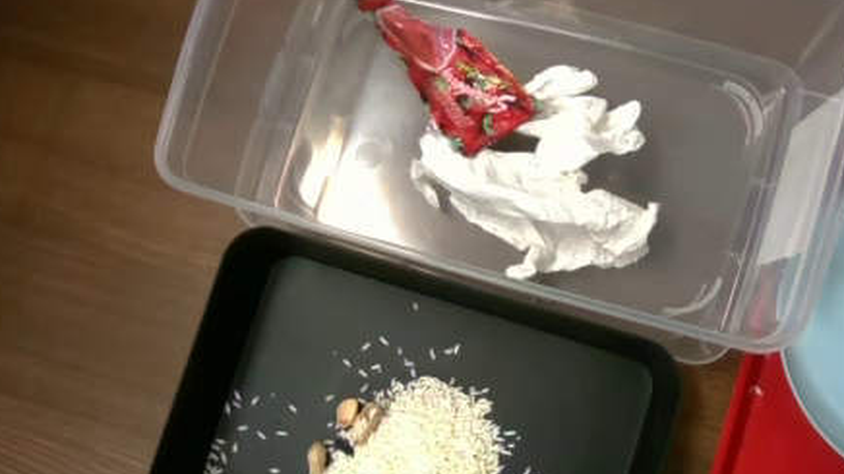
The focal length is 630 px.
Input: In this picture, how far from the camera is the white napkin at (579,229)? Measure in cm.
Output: 35
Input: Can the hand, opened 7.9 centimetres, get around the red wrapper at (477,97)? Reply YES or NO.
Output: YES
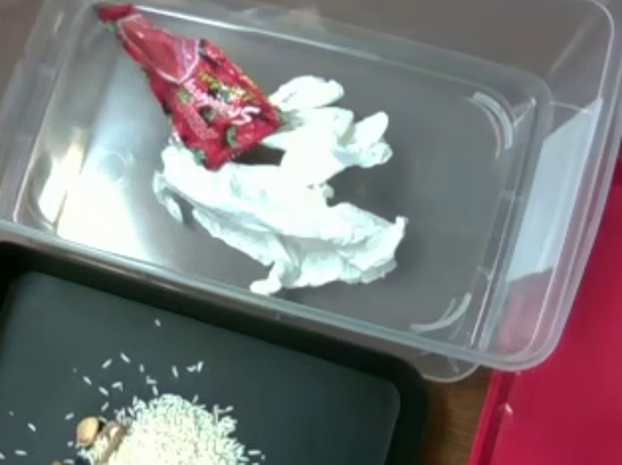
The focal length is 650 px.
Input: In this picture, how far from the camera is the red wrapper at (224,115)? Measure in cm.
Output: 36
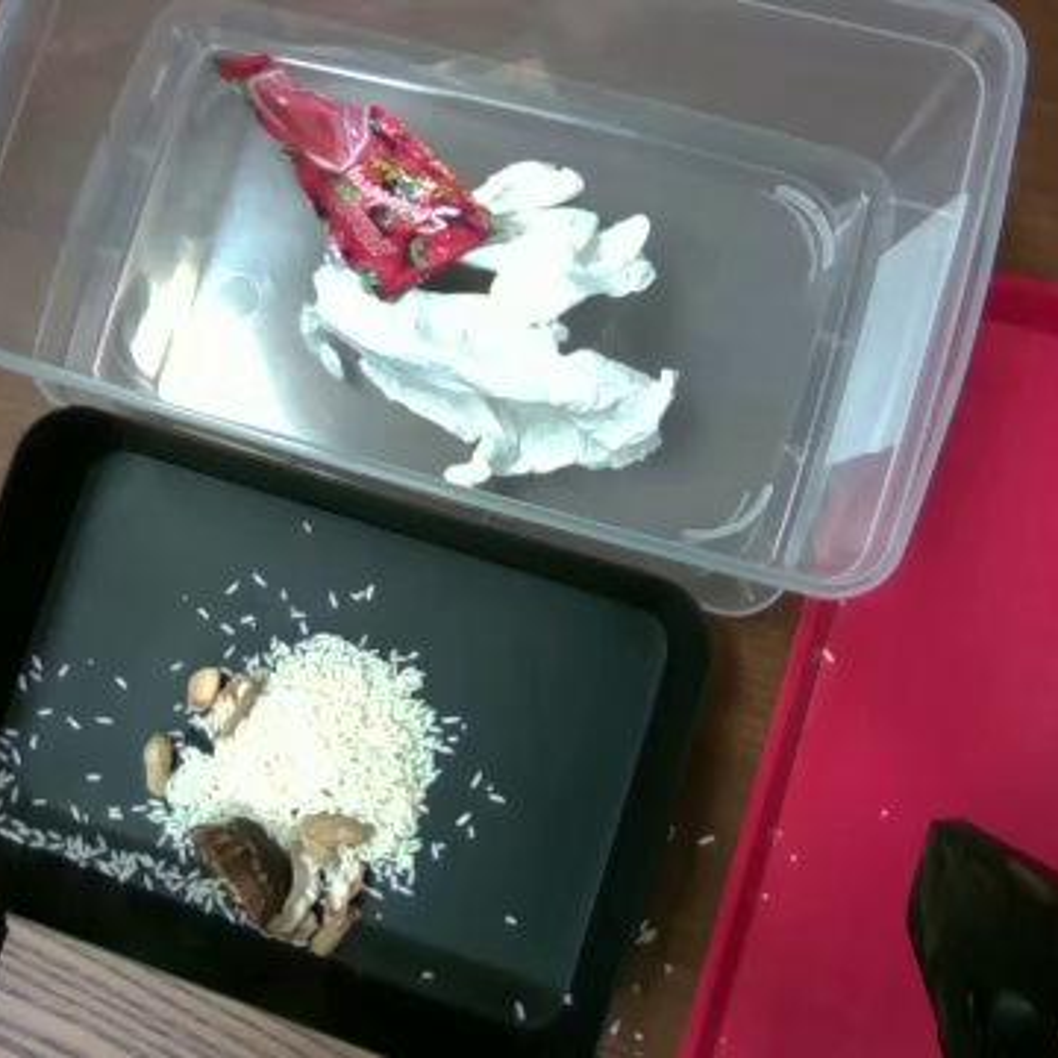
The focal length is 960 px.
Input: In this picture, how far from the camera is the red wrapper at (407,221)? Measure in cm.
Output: 36
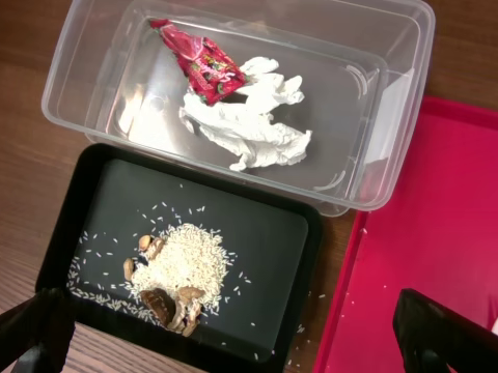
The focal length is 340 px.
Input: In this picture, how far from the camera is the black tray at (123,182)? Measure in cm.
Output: 39
